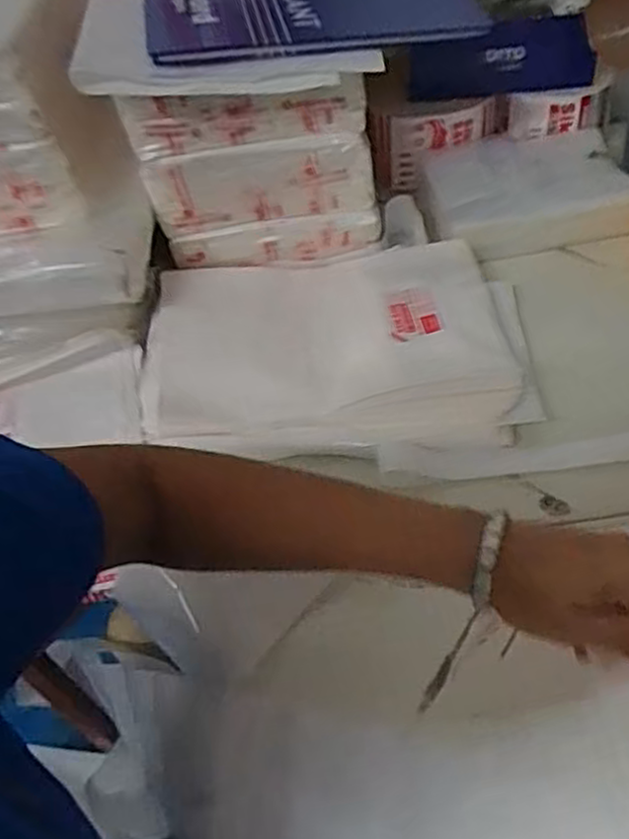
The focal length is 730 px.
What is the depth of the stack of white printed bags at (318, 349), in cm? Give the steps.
Edge pixels: (142, 367), (524, 344)
Actual span: about 35.3 cm
Span in pixels = sqrt((524 - 142)^2 + (367 - 344)^2) = 383 px
Depth = focal length * actual span / span in pixels = 730 * 35.3 / 383 = 67.3 cm
